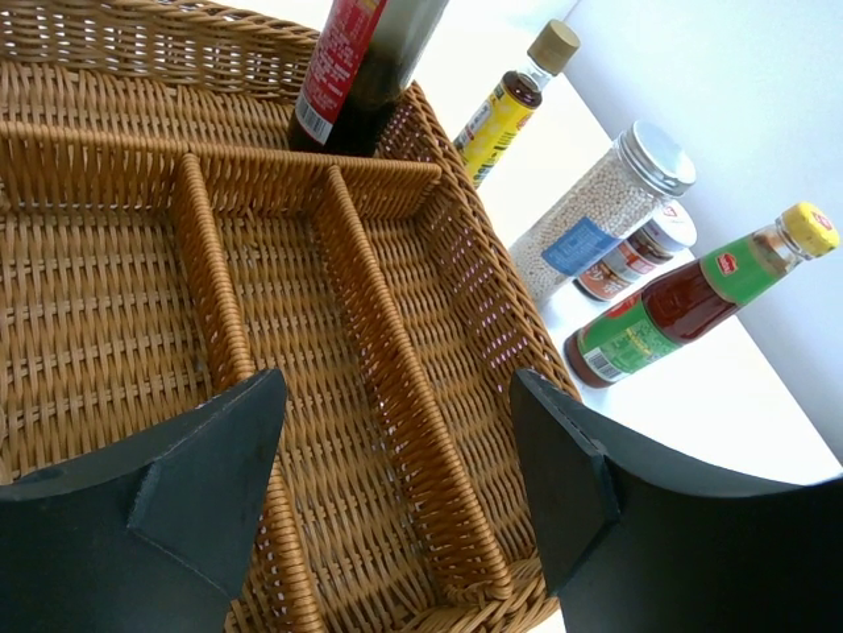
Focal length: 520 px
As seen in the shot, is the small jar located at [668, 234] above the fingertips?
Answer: Yes.
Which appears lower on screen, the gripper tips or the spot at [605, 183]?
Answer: The gripper tips.
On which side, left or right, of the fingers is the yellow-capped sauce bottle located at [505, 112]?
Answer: Right.
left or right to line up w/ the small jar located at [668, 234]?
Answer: Right.
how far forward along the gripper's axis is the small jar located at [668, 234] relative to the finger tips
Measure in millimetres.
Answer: Approximately 240mm.
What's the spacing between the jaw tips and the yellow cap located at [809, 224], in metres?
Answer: Approximately 0.284m.
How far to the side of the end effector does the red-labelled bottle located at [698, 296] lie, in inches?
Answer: 7.7in right.
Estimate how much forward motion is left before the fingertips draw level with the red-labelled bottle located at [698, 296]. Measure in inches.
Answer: Approximately 5.8in.
